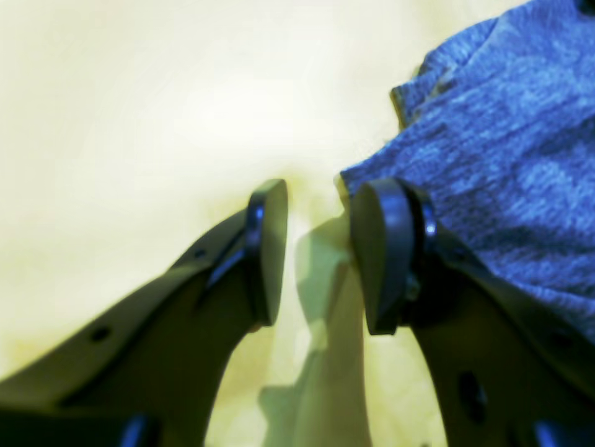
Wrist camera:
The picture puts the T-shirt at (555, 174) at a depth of 0.111 metres.
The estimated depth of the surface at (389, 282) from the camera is 0.083 metres.
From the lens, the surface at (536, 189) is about 0.110 metres away.
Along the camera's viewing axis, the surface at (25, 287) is 0.101 metres out.
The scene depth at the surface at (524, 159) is 0.110 metres.
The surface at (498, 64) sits 0.120 metres from the camera.
